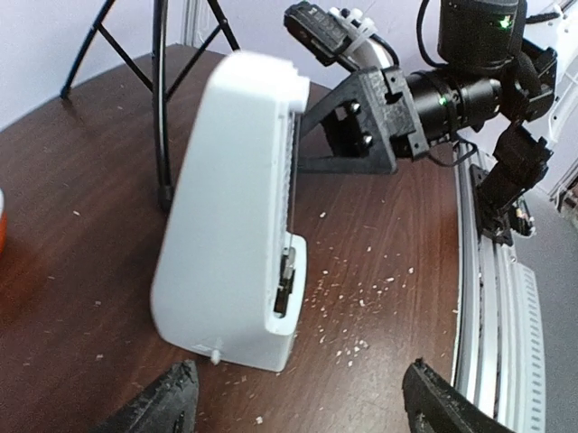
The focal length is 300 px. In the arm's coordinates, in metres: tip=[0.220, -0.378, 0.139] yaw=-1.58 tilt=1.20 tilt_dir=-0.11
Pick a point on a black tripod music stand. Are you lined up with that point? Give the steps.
Black tripod music stand: at (157, 86)
Where the gripper would land if it went straight down: (259, 420)
Gap right in the picture ~ -0.138 m
Gap up in the picture ~ 0.247 m
Picture right, in the arm's axes = (cos(yaw), sin(yaw)) = (cos(-1.58), sin(-1.58)) = (-0.009, -1.000)
Picture up, in the arm's axes = (-sin(yaw), cos(yaw)) = (1.000, -0.009)
Move = gap right * picture right + gap up * picture up = -0.138 * (-0.009, -1.000) + 0.247 * (1.000, -0.009) = (0.248, 0.136) m
Target = tip + move = (0.220, -0.378) + (0.248, 0.136) = (0.468, -0.242) m
Distance to move = sqrt(0.248**2 + 0.136**2) = 0.283 m
Lined up (within 0.02 m)? 0.283 >= 0.02, so no
